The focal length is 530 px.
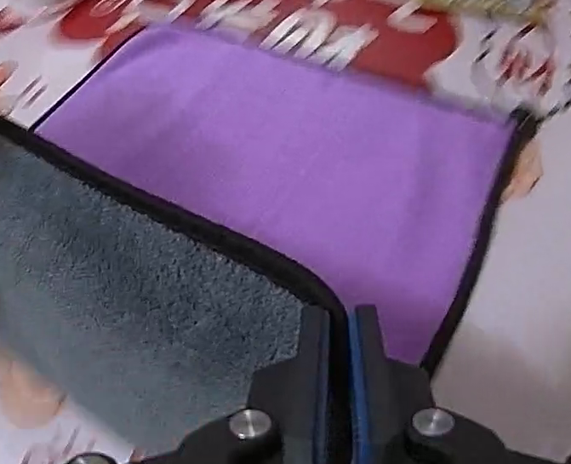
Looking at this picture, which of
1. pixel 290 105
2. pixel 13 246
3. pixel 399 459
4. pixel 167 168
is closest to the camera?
pixel 399 459

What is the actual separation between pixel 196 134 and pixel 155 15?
15.4 cm

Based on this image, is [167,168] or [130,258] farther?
[167,168]

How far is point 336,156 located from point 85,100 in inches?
7.08

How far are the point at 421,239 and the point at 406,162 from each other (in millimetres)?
52

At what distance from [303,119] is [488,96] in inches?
5.01

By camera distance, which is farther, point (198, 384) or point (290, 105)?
point (290, 105)

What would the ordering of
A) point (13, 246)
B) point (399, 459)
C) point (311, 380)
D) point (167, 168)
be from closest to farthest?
point (399, 459)
point (311, 380)
point (13, 246)
point (167, 168)

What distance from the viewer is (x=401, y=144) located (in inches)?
11.69

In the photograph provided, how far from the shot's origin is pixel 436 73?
33.7cm

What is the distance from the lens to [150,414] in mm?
192

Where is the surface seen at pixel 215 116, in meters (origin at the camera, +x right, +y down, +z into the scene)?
(-0.044, -0.071, 0.318)

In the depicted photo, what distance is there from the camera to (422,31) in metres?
0.364

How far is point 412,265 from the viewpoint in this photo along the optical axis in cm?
25.6

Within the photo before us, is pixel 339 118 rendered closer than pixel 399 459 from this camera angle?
No

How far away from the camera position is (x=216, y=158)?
29.9 cm

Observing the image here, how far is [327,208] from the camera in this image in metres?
0.277

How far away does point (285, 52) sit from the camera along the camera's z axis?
354mm

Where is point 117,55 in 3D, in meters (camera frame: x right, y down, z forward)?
(-0.128, -0.127, 0.357)

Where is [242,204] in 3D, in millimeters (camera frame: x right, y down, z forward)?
(-23, -15, 281)

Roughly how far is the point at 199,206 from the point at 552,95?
25.0cm

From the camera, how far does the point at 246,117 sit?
316mm

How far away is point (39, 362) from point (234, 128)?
0.176 m
